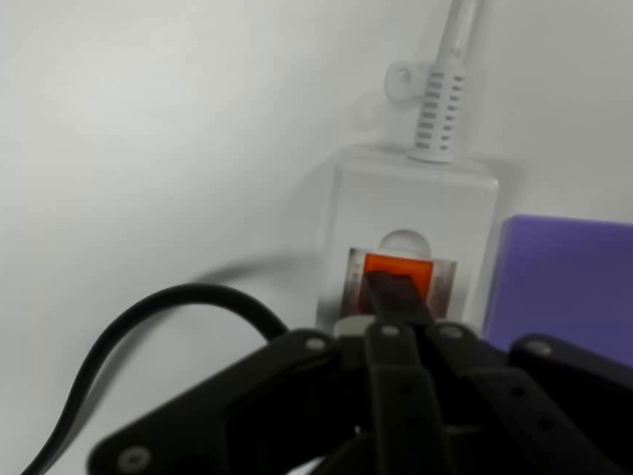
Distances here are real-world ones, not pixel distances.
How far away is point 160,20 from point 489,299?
0.160 metres

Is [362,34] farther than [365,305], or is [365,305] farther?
[362,34]

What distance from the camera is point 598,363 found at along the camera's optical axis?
0.117 metres

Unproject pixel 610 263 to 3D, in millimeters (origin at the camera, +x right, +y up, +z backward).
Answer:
(108, -10, -203)

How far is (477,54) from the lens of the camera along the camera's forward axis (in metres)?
0.186

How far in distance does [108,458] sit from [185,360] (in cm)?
14.8

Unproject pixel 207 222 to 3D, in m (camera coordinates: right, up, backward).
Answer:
(-0.043, 0.006, -0.210)

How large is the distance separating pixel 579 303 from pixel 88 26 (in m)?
0.209

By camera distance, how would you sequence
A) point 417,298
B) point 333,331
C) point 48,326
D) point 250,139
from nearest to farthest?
point 417,298, point 333,331, point 250,139, point 48,326

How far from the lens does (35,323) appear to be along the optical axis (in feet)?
0.751

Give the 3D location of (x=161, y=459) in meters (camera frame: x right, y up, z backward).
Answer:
(-0.025, -0.035, -0.084)

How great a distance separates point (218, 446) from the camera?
89 mm

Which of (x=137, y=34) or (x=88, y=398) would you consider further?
(x=88, y=398)

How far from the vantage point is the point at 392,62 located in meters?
0.189

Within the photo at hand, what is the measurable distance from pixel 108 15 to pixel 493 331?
0.610 feet

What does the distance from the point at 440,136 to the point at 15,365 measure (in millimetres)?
206

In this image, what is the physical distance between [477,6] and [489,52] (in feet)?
0.054

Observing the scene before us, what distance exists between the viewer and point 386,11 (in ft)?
0.604

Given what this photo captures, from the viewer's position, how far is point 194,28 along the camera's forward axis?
0.623 feet

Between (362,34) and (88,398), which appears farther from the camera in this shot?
(88,398)

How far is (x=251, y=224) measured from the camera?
20.9 centimetres

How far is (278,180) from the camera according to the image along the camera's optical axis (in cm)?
20.3

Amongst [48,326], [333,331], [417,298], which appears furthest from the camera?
[48,326]
